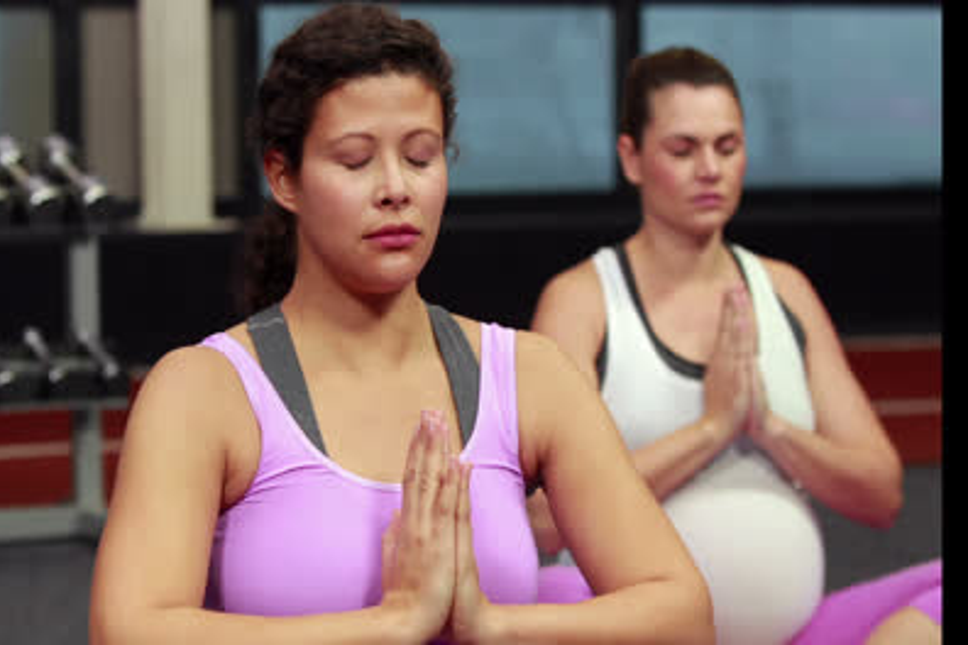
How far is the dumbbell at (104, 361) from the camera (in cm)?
474.2
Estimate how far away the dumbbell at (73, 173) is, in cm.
473.0
